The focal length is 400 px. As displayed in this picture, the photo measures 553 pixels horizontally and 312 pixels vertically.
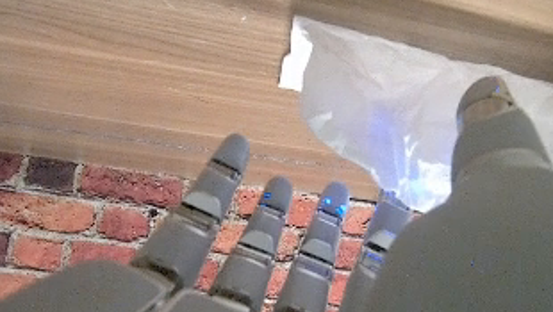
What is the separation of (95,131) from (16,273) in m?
0.41

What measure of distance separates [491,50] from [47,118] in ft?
1.59

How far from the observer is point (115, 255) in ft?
2.56

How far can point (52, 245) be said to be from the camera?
2.569 feet

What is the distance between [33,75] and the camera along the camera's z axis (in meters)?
0.38

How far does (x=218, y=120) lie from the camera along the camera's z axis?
42.1 cm

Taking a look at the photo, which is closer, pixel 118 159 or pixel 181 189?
pixel 118 159

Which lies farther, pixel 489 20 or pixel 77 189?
pixel 77 189

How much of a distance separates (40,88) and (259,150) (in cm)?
23.0

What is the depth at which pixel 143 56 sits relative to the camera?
0.30 m

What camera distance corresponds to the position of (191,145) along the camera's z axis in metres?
0.54

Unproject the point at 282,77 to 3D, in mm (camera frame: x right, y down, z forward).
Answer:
(7, -50, 297)

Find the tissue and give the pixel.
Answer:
(411, 104)

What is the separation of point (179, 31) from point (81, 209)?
63.6 centimetres

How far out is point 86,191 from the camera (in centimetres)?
80.3

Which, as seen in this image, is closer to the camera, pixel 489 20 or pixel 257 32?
pixel 489 20

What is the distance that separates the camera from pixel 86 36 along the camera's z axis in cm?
29.3

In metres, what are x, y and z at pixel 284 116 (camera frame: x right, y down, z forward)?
(0.010, -0.032, 0.386)
